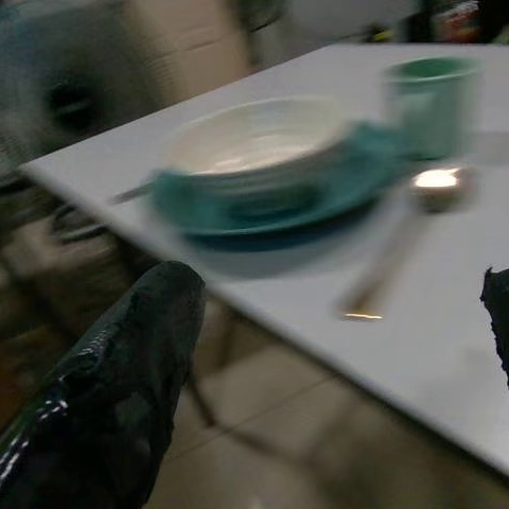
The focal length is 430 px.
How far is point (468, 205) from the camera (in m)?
0.328
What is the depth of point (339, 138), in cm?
32.7
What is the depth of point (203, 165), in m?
0.371
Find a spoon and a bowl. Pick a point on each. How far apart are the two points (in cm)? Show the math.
Spoon: pixel (437, 190), depth ≈ 32.6 cm
Bowl: pixel (256, 156), depth ≈ 37.7 cm
Difference across the image ≈ 14.9 cm
Depth difference = 37.7 − 32.6 = 5.1 cm
Total distance = √(difference across the image² + depth difference²) = √(14.9² + 5.1²) = 15.7 cm
